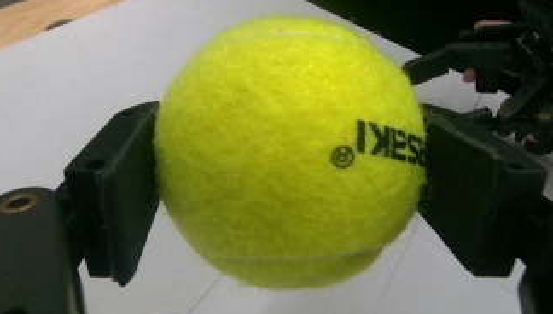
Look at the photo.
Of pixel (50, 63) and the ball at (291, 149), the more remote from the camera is pixel (50, 63).
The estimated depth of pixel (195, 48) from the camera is 39.1 cm.
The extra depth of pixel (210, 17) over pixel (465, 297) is 18.0 cm.
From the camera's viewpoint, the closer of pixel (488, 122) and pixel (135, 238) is pixel (135, 238).
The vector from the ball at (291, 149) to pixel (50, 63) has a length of 34.8 cm.
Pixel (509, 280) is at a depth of 27.5 cm.
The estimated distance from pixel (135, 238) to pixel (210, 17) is 40.3 cm.
